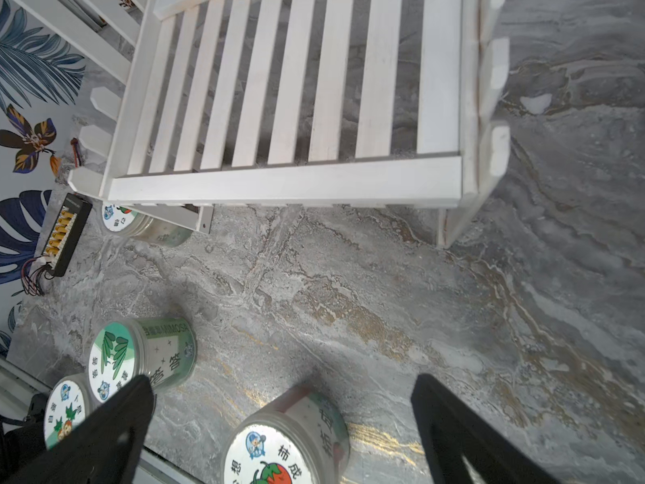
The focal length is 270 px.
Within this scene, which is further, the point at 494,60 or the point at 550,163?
the point at 550,163

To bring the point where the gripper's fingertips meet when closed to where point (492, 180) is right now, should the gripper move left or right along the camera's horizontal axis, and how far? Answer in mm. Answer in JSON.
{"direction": "right", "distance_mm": 79}

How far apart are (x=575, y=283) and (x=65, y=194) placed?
2.543 feet

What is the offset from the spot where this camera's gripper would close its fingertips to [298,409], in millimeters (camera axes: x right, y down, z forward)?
(-9, 83, 136)

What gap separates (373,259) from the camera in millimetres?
290

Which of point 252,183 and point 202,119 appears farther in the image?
point 202,119

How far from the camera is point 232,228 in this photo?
1.151 ft

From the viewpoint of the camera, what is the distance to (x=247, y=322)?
1.040 feet

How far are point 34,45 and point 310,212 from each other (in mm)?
727

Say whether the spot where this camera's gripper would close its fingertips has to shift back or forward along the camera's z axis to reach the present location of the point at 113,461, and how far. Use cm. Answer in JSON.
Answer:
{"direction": "back", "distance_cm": 2.3}

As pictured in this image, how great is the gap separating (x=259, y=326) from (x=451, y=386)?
19.4 centimetres

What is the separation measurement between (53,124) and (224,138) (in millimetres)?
659

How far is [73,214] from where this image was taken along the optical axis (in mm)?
440

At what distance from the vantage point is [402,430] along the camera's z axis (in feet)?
0.832

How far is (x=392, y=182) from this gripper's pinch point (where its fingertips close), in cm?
10.8

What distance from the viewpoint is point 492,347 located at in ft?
0.816

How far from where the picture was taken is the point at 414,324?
26.8cm

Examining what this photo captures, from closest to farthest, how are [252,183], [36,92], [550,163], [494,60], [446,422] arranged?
[446,422], [494,60], [252,183], [550,163], [36,92]

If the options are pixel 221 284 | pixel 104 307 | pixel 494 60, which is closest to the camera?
pixel 494 60

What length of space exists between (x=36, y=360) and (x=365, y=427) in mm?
573

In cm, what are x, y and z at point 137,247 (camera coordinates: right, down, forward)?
(-29.7, 0.8, 39.7)

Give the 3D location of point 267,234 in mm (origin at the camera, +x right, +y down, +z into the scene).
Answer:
(-72, -10, 333)

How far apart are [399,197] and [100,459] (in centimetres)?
14.9

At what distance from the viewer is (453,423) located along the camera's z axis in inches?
3.22

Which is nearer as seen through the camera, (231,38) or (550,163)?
(231,38)

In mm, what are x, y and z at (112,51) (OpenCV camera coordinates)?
(-195, -165, 223)

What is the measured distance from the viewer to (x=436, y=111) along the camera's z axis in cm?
16.0
